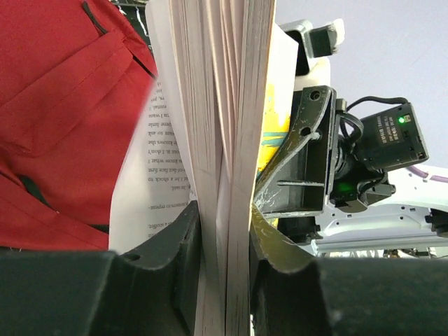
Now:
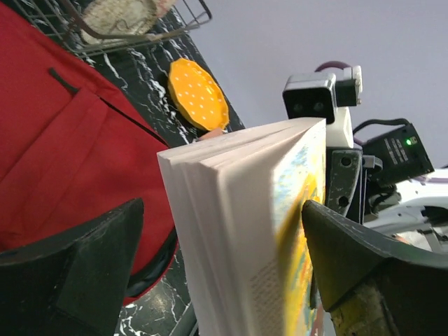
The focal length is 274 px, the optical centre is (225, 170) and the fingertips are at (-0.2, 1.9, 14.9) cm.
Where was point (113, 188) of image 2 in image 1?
[123, 135]
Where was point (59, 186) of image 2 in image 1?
[73, 117]
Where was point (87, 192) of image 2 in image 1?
[98, 131]
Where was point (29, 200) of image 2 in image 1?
[41, 120]
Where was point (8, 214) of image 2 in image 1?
[19, 127]
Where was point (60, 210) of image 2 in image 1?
[70, 140]
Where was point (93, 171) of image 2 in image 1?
[107, 113]
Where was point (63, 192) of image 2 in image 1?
[75, 124]
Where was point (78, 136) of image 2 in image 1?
[99, 75]
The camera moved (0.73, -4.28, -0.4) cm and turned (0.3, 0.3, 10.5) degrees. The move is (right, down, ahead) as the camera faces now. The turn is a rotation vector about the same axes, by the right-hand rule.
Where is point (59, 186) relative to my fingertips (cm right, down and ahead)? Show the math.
Match in image 1: (73, 117)
Lens distortion: small
Without the rotation = (73, 117) rotated by (-0.3, -0.3, -10.5) degrees = (64, 147)
Parallax in y = 147 − 186 = -39 px
Pixels from centre = 147 − 170 = -23 px
Depth = (focal length × move down − pixels from centre × move ahead) ÷ parallax = (274 × (-4.28) − (-23) × (-0.4)) ÷ (-39) = (-1172.72 − 9.2) ÷ (-39) = -1181.92 ÷ (-39) = 30.3 cm
Right of the camera = (x − centre x) × depth ÷ focal length = (59 − 225) × 30.3 ÷ 274 = -18.4 cm
Down from the camera = (y − centre y) × depth ÷ focal length = (186 − 170) × 30.3 ÷ 274 = 1.8 cm
Offset = (right, down, depth) − fingertips = (-18.4, 1.8, 30.3) − (-0.2, 1.9, 14.9) = (-18.2, -0.1, 15.4) cm
Between the fingers? no
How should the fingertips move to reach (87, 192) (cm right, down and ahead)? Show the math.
Match in image 1: (98, 131)
Lens distortion: small
Without the rotation = (98, 131) rotated by (-0.3, -0.3, -10.5) degrees = (91, 156)
Parallax in y = 156 − 192 = -36 px
Pixels from centre = 156 − 170 = -14 px
Depth = (focal length × move down − pixels from centre × move ahead) ÷ parallax = (274 × (-4.28) − (-14) × (-0.4)) ÷ (-36) = (-1172.72 − 5.6) ÷ (-36) = -1178.32 ÷ (-36) = 32.7 cm
Right of the camera ≈ -16.6 cm
Down from the camera ≈ 2.6 cm
Offset = (right, down, depth) − fingertips = (-16.6, 2.6, 32.7) − (-0.2, 1.9, 14.9) = (-16.4, 0.7, 17.8) cm
Between the fingers? no
